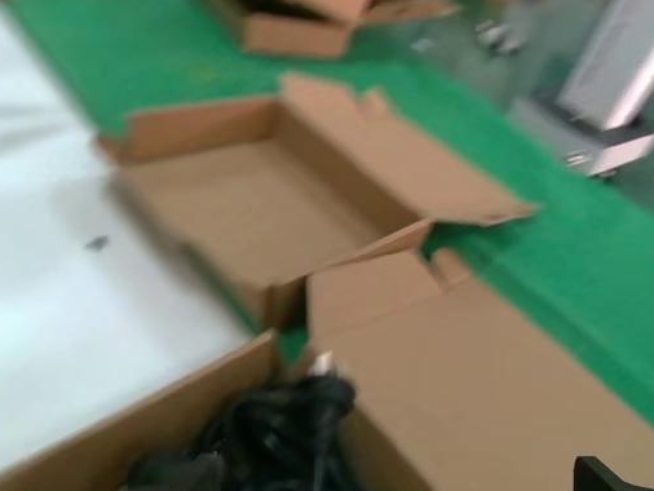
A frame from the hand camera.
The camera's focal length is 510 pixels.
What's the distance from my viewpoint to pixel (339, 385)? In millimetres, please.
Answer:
273 millimetres from the camera.
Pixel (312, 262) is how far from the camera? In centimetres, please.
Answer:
That's 46.5 centimetres.
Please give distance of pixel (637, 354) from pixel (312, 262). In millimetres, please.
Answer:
Roughly 327 millimetres.
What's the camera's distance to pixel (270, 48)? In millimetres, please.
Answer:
Roughly 789 millimetres.
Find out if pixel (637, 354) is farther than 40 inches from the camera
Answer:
No.
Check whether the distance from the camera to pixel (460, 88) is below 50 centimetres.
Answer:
No.
